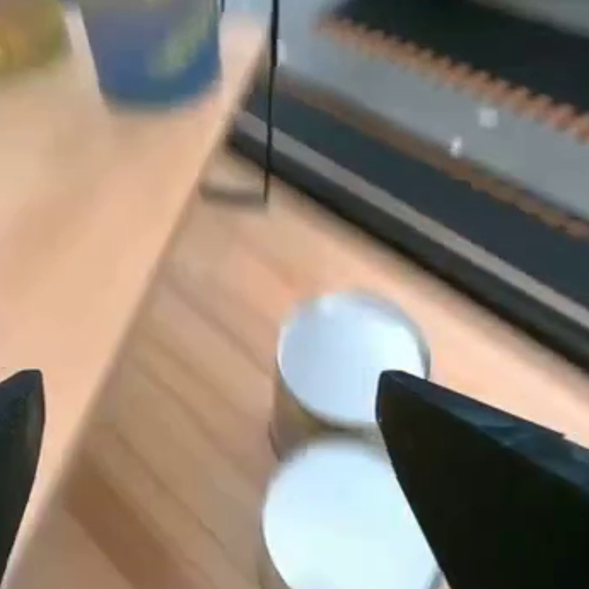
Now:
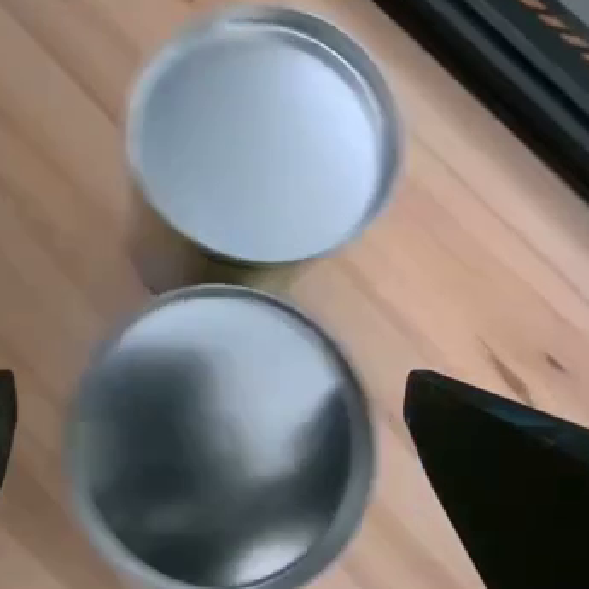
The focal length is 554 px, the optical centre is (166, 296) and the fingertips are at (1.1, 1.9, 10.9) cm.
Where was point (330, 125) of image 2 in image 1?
[390, 349]
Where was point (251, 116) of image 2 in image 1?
[346, 351]
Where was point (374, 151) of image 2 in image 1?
[418, 359]
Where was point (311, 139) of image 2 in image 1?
[381, 358]
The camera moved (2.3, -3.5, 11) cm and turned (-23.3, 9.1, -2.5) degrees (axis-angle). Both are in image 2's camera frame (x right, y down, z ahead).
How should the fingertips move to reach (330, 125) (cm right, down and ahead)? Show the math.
Same point in image 1: (390, 349)
Lens distortion: small, but the point shifts too little to triangulate reliably
Depth by eye: about 14.4 cm
Right of the camera = (x - centre x) * depth / focal length = (330 - 166) * 14.4 / 554 = 4.3 cm
Down from the camera = (y - centre y) * depth / focal length = (125 - 296) * 14.4 / 554 = -4.4 cm
Offset = (right, down, depth) - fingertips = (4.3, -4.4, 14.4) - (1.1, 1.9, 10.9) = (3.2, -6.3, 3.5) cm
Between the fingers? no
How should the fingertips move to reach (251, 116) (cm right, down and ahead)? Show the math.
Same point in image 1: (346, 351)
Lens distortion: small, but the point shifts too little to triangulate reliably
Depth by eye: about 14.3 cm
Right of the camera = (x - centre x) * depth / focal length = (251 - 166) * 14.3 / 554 = 2.2 cm
Down from the camera = (y - centre y) * depth / focal length = (116 - 296) * 14.3 / 554 = -4.6 cm
Offset = (right, down, depth) - fingertips = (2.2, -4.6, 14.3) - (1.1, 1.9, 10.9) = (1.1, -6.5, 3.4) cm
Between the fingers? no
